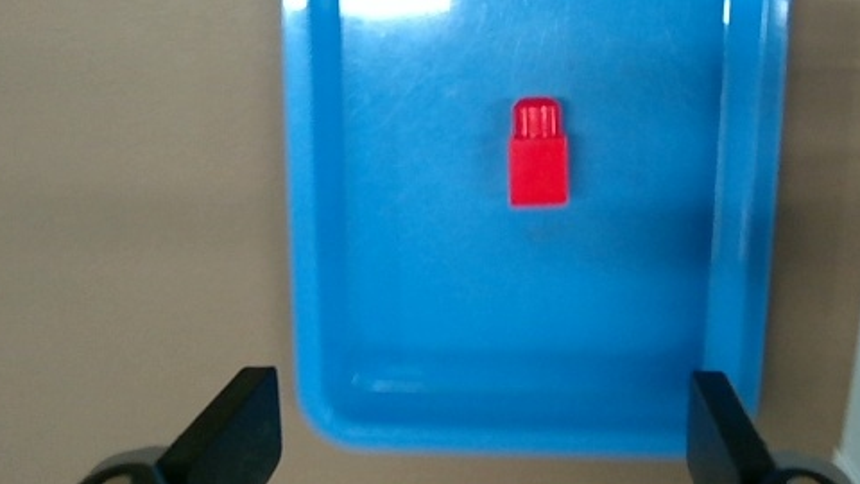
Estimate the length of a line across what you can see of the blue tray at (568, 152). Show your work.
Actual span ≈ 26.6 cm
Edges: (290, 147), (777, 156)
Span in the image = √((777 − 290)² + (156 − 147)²) = 487 px
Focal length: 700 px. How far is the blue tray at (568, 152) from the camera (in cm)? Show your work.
Depth = focal length × actual span ÷ span in the image = 700 × 26.6 ÷ 487 = 38.2 cm
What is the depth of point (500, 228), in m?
0.409
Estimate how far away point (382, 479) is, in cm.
43.7
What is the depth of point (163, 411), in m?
0.429
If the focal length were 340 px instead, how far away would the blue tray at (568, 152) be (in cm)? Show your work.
Depth = focal length × actual span ÷ span in the image = 340 × 26.6 ÷ 487 = 18.6 cm
